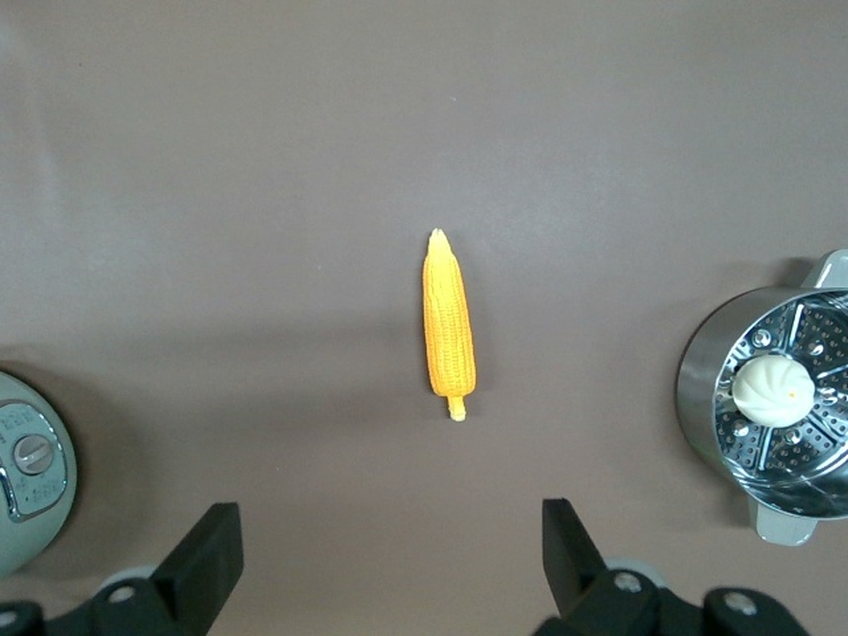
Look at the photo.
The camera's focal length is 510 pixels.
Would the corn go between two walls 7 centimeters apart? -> yes
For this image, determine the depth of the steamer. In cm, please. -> Close to 53.7 centimeters.
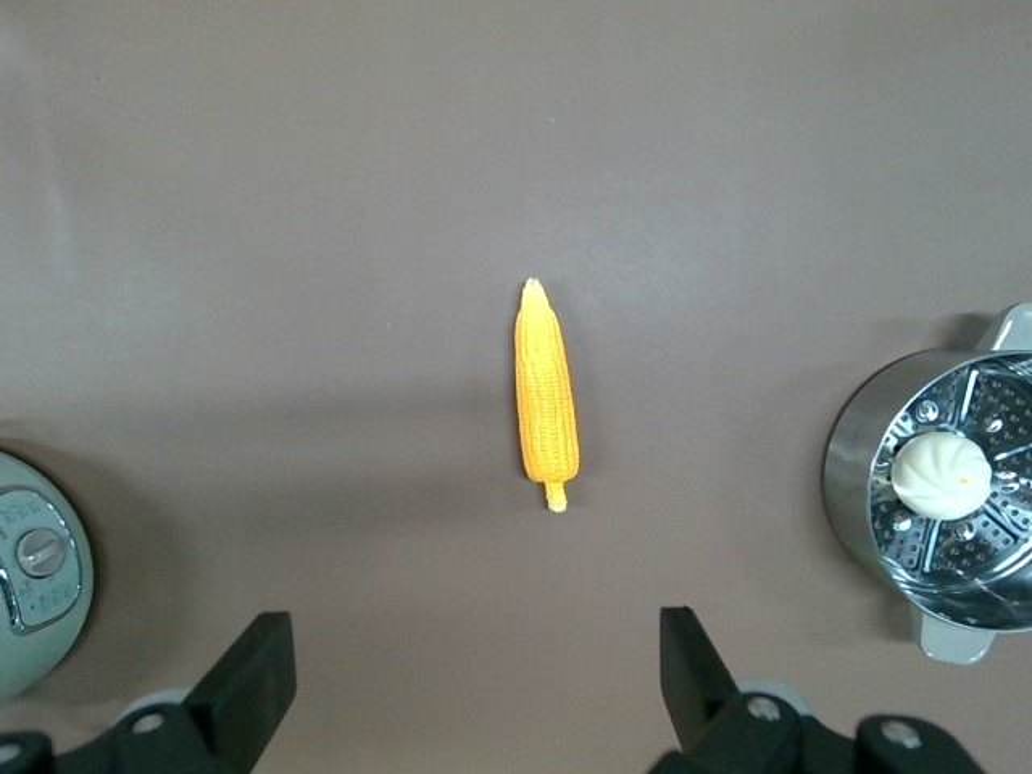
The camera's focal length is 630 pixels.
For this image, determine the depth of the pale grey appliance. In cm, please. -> Close to 50.5 centimeters.
